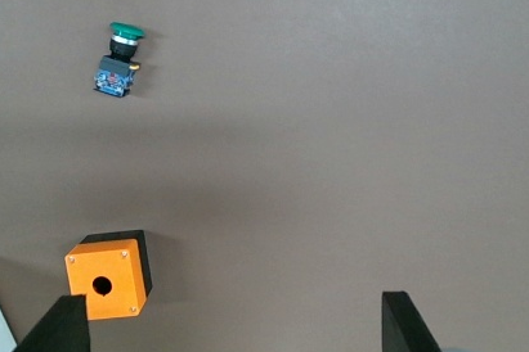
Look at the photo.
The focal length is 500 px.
- Looking at the orange box at (108, 271), how wide is it? Give it in centimetres.
- 8.7 centimeters
- Say how far the tiny green-capped push button at (129, 32) is from the orange box at (108, 271). Give it in centimetres.
- 26.2 centimeters
- Checking: how far is the tiny green-capped push button at (129, 32) from my camera right now? Give it in centimetres.
- 54.3 centimeters
